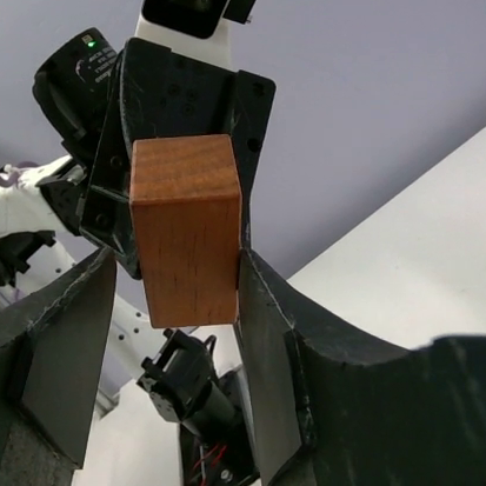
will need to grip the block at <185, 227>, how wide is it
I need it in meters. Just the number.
0.031
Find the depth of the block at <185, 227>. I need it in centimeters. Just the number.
13.1
